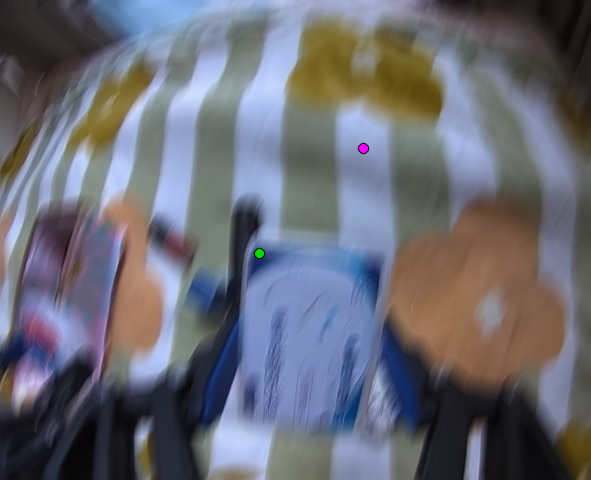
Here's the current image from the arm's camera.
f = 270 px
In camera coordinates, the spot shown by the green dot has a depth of 4.1 inches.
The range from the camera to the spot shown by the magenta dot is 10.7 inches.
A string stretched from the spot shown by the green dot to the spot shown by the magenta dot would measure 8.5 inches.
